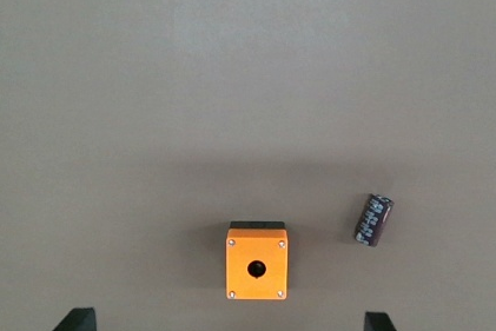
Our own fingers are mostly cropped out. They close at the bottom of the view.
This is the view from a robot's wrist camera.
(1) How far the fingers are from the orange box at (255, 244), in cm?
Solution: 37.5 centimeters
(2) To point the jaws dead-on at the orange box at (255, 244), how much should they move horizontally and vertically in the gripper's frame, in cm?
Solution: 0.3 centimeters to the right, 8.5 centimeters down
